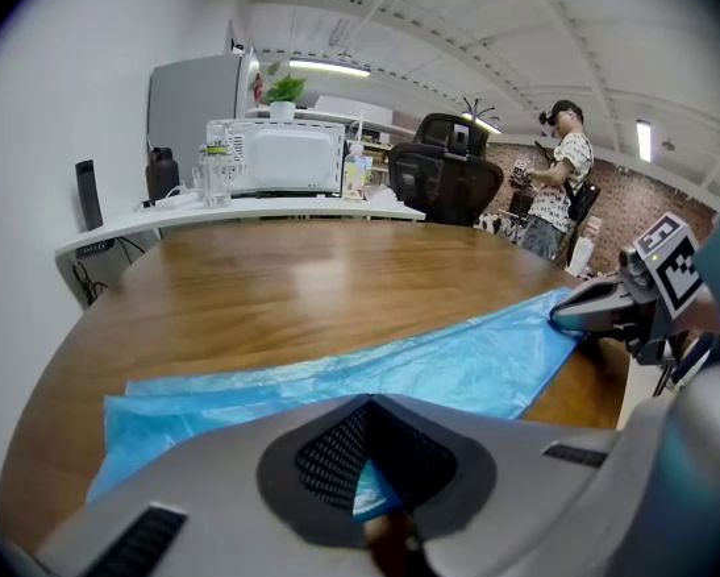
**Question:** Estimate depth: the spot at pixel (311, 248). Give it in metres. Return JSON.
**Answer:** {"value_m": 0.308}

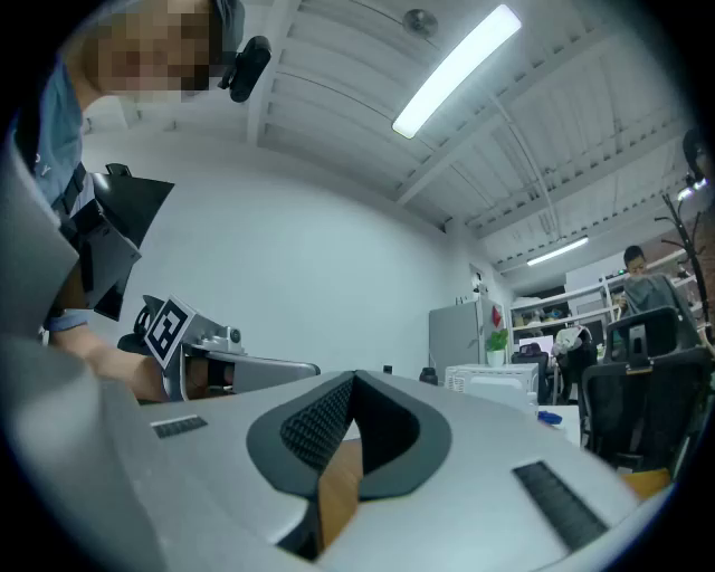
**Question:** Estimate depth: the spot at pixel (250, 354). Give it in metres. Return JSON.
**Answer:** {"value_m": 0.848}

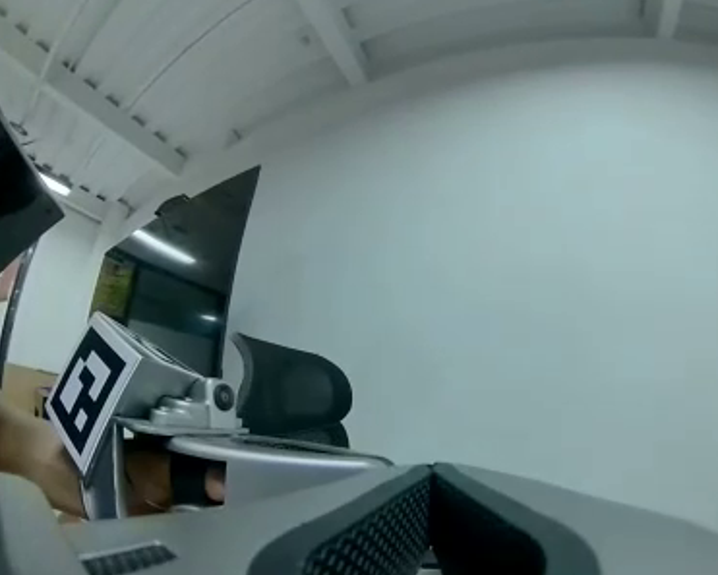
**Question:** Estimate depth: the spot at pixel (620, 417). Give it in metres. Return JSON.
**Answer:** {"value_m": 0.485}

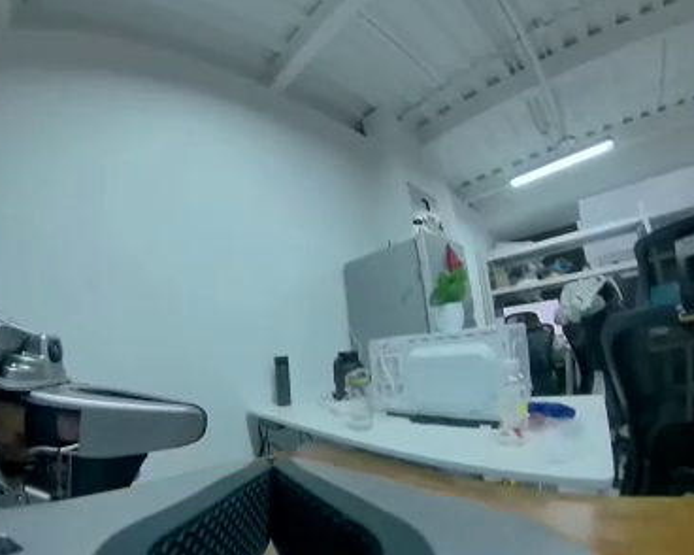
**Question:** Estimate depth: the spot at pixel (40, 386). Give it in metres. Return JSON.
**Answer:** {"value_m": 0.087}

